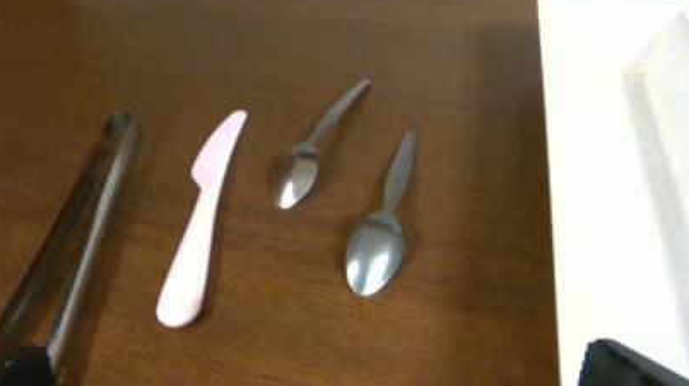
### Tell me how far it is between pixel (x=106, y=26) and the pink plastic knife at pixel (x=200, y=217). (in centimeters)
28.5 cm.

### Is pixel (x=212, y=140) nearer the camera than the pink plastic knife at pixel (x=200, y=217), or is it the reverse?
The pink plastic knife at pixel (x=200, y=217).

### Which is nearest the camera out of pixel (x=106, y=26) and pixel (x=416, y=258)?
Pixel (x=416, y=258).

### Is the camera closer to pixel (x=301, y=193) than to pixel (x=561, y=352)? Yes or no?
No.

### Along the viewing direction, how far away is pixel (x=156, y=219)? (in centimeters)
31.5 cm.

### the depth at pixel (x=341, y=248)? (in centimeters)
29.5 cm.

